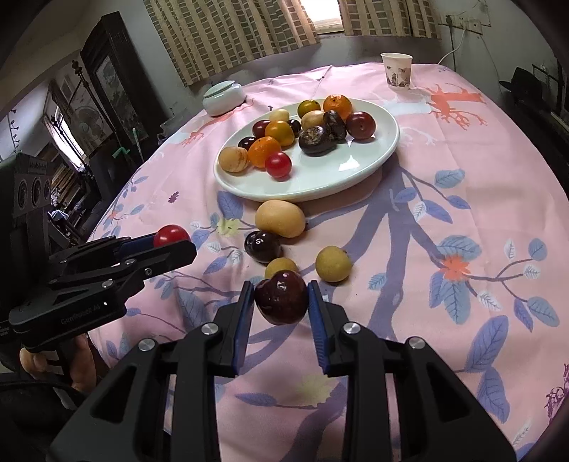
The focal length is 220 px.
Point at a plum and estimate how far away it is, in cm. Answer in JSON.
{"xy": [282, 297], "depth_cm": 10.8}
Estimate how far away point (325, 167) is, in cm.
25.1
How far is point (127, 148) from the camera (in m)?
1.503
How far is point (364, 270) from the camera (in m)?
0.164
